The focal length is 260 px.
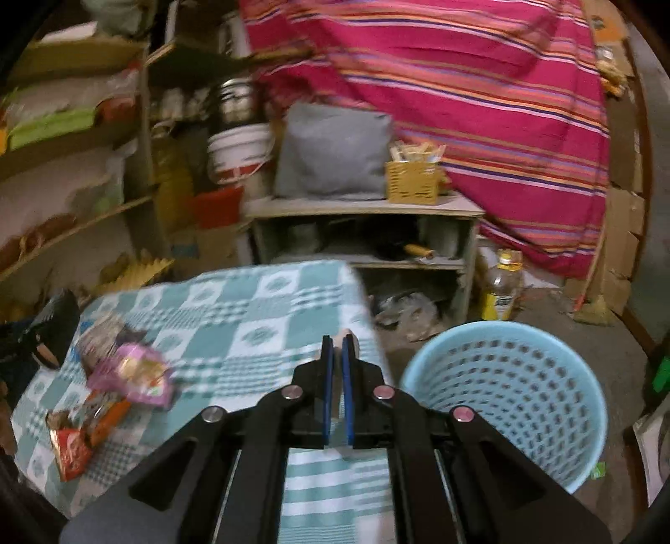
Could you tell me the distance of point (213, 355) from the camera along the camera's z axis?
317 millimetres

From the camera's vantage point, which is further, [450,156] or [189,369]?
[450,156]

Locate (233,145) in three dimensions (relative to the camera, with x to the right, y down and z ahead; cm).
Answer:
(-41.5, -51.9, 88.7)

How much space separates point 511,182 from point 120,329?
4.314 feet

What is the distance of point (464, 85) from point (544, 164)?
1.631ft

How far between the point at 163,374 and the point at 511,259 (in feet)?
3.729

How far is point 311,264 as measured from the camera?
53.5 centimetres

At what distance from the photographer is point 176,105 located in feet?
2.800

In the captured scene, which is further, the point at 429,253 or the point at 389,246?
the point at 389,246

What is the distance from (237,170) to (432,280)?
92.9 cm

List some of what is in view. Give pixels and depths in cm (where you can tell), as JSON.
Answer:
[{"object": "pink wrapper", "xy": [138, 373], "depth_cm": 21.0}, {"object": "basket", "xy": [545, 419]}, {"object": "bottle", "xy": [503, 280], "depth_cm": 90.1}]

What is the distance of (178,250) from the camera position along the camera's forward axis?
2.763 feet

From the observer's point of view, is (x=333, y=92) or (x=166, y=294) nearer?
(x=166, y=294)

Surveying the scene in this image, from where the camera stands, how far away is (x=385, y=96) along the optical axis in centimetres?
85.9

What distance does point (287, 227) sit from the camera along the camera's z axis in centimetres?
95.5

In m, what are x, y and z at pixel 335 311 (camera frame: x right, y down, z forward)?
(-0.001, 0.055, 0.385)

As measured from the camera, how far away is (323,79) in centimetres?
87.8

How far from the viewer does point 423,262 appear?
0.811 metres
